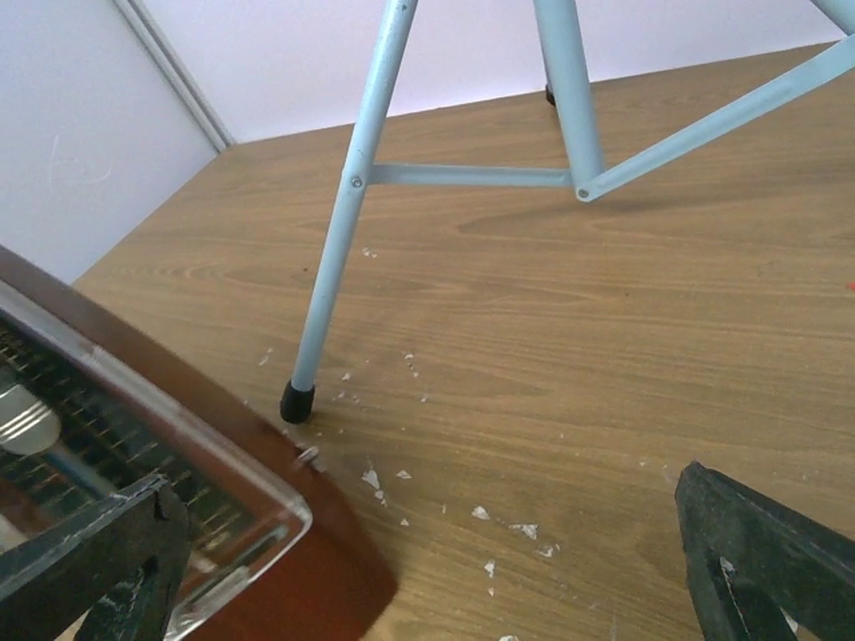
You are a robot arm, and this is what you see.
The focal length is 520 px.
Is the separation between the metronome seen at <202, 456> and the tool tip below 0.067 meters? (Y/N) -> N
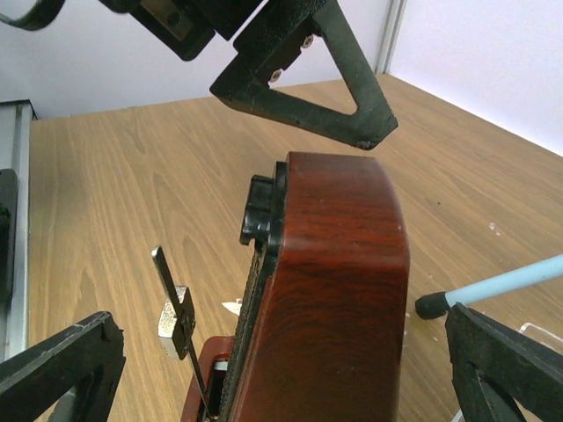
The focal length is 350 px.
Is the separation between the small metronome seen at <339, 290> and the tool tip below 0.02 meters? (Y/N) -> N
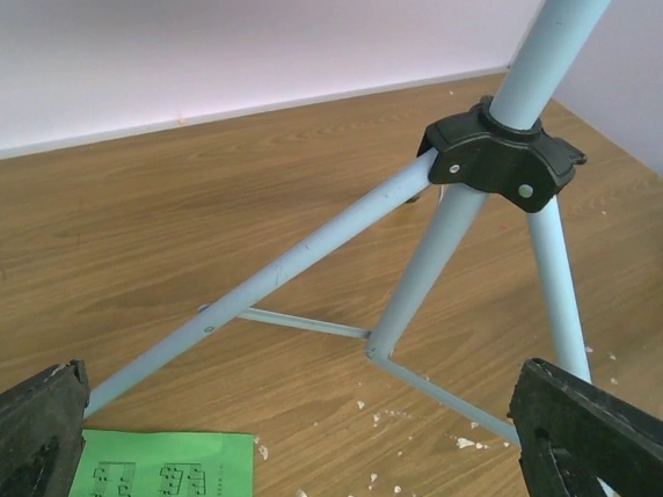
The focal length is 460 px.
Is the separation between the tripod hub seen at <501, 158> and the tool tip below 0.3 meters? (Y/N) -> Y
